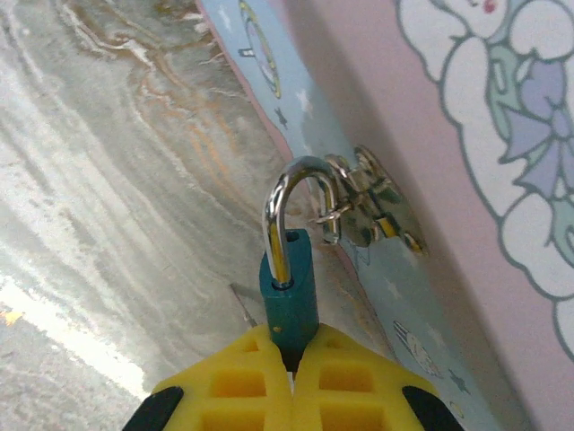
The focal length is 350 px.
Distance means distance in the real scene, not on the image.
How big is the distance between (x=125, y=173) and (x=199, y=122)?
29 millimetres

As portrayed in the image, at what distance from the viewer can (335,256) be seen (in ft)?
0.41

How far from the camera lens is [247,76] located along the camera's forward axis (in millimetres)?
107

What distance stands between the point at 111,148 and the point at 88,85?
0.02m

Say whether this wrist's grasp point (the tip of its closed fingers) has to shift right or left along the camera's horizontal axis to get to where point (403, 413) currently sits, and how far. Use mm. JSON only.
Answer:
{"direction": "right", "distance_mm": 17}

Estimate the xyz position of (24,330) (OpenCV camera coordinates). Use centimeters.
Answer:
(-8.1, 3.5, 10.6)

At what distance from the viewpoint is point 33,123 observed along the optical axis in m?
0.11

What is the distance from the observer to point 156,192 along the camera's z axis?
0.371 ft

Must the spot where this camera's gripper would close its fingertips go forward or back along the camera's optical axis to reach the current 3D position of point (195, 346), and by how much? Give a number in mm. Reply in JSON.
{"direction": "forward", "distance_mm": 23}

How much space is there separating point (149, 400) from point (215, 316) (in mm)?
57

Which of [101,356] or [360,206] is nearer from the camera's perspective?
[360,206]

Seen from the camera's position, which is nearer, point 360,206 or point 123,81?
point 360,206

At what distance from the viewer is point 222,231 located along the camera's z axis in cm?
11.7

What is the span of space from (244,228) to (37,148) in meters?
0.07

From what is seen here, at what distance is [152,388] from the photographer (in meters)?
0.11

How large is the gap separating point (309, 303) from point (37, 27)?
115mm

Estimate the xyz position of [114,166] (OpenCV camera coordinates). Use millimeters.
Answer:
(-55, -16, 110)

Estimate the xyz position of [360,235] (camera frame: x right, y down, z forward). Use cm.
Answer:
(1.9, 0.5, 9.0)

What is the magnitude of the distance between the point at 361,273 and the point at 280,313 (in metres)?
0.04

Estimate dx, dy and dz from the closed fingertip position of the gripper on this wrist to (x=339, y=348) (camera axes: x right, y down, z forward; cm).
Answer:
(1.0, -0.6, -1.5)

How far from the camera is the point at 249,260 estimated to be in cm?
11.9

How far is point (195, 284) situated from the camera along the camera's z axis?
11.6 centimetres

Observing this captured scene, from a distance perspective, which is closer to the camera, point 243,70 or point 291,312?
point 291,312

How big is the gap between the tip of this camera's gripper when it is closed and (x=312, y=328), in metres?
0.01

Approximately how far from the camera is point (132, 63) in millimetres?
111
